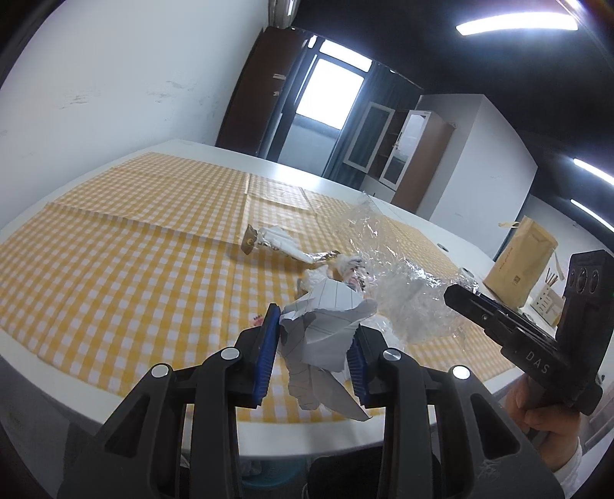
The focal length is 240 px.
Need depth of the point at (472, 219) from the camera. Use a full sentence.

The point at (472, 219) lies at roughly 2.49 m from the camera.

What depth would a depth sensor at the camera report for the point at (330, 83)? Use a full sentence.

The camera is separated from the point at (330, 83) by 2.89 m.

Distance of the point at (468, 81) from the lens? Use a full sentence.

The camera is separated from the point at (468, 81) by 1.91 m.

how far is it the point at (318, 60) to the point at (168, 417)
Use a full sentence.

The 3D distance between the point at (318, 60) and the point at (168, 417) comes to 3.92 m.

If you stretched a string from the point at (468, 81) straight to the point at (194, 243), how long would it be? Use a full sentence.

The direct distance between the point at (468, 81) and the point at (194, 243) works out to 3.54 m.

